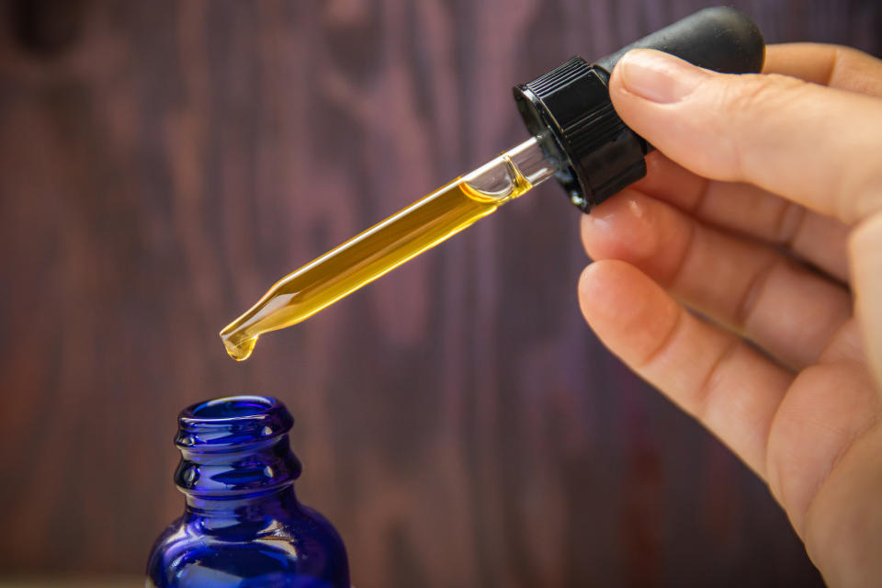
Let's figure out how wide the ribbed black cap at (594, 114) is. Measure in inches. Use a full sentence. In reality, the ribbed black cap at (594, 114) is 0.8 in wide.
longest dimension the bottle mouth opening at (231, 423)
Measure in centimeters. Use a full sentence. The longest visible dimension of the bottle mouth opening at (231, 423) is 1.7 cm.
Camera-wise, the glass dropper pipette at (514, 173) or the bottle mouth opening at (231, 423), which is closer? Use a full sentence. Depth-wise, of the glass dropper pipette at (514, 173) and the bottle mouth opening at (231, 423), the nearer is the bottle mouth opening.
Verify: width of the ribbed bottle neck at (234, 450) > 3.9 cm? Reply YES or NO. NO
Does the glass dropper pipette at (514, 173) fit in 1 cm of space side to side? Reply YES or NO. NO
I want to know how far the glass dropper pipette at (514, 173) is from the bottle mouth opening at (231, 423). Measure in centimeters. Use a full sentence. Taking depth into account, the glass dropper pipette at (514, 173) and the bottle mouth opening at (231, 423) are 6.5 cm apart.
